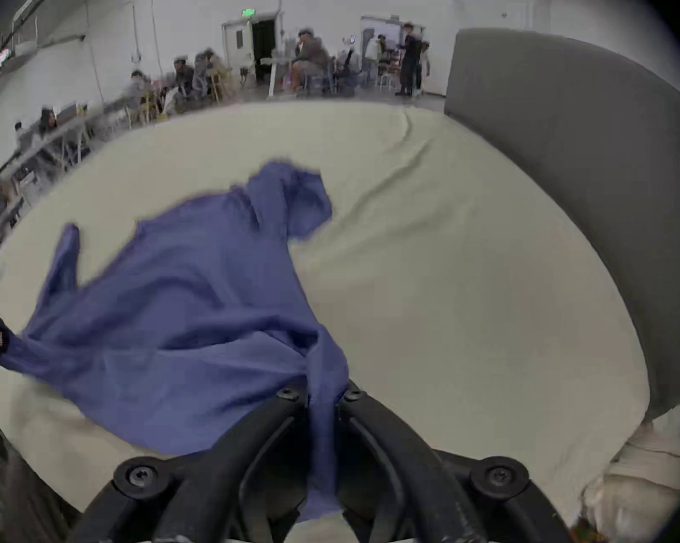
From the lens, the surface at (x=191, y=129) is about 69.0cm away.
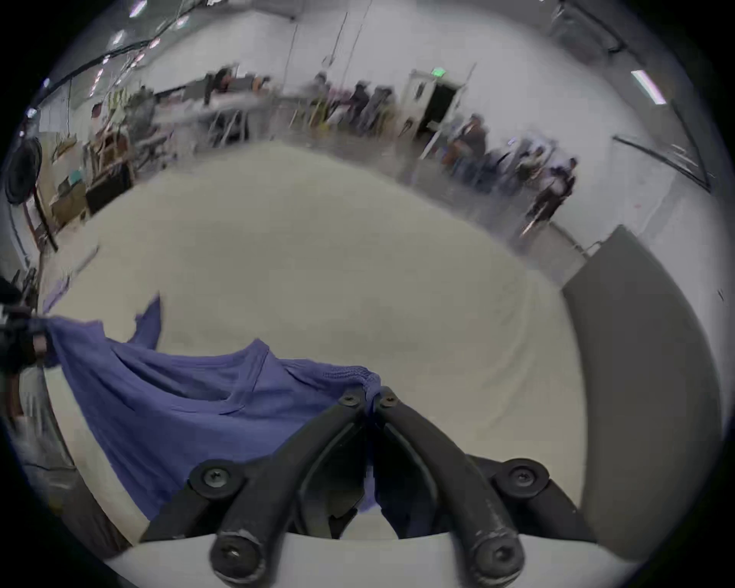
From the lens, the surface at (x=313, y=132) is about 367.7cm away.
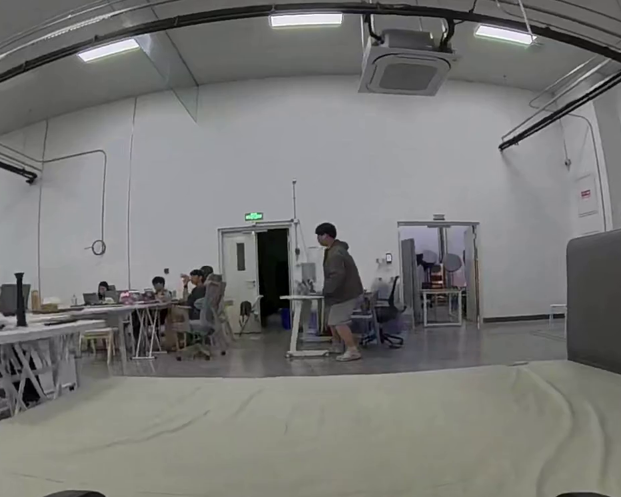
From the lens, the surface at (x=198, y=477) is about 57.6cm away.
